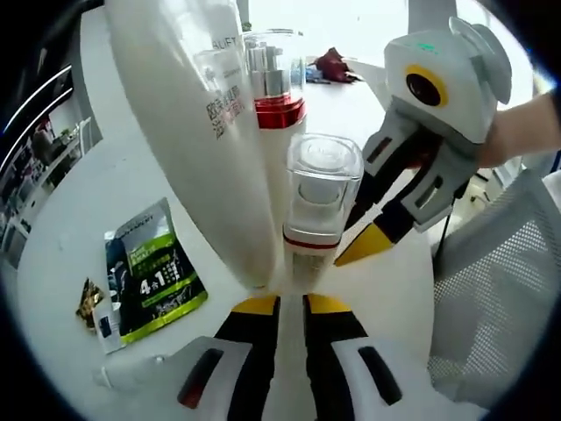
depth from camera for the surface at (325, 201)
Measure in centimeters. 6.7
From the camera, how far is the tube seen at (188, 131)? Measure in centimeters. 3.3
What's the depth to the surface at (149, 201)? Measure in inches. 8.6
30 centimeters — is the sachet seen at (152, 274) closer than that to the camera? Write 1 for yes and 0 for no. 1
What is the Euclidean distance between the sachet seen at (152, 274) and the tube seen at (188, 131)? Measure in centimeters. 18.3
